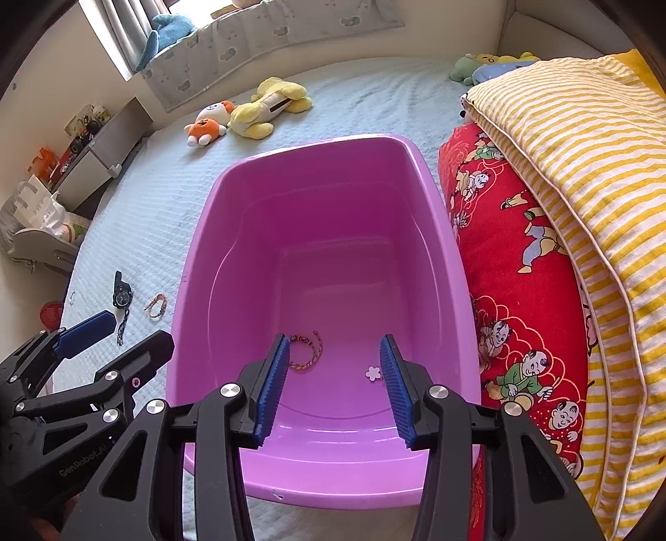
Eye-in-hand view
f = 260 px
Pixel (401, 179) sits 0.28 meters from the camera.
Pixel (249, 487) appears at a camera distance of 0.14 meters.
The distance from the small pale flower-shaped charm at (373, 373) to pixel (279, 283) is 0.20 meters.
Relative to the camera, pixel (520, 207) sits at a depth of 0.18 meters.
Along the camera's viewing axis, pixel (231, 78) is 0.78 meters out.
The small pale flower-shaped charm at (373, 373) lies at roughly 0.33 meters from the camera.
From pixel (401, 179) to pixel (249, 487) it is 0.34 meters.
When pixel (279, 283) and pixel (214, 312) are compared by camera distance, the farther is pixel (279, 283).
